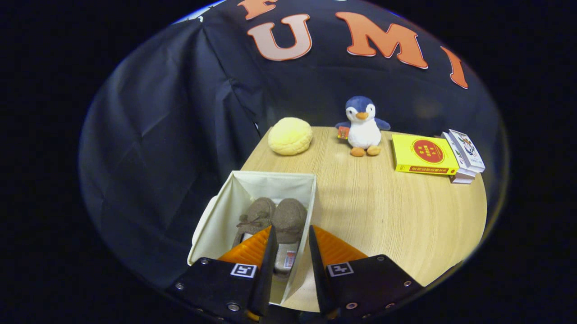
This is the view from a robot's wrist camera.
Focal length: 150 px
Quick check: how far is the penguin toy near <362, 126> from the round wooden table near <383, 211>? 31 cm
Measure the straight-line distance from the open storage box near <216, 220> to the dark cloth wall near <180, 112>. 65 cm
Of the round wooden table near <383, 211> and the penguin toy near <362, 126>, which sits deeper in the scene? The penguin toy
Camera-wise, the dark cloth wall near <180, 112> or the open storage box near <216, 220>, which is closer? The open storage box
Pixel <306, 113> vs the yellow cushion near <290, 136>: is the first one nearer the camera? True or false? False
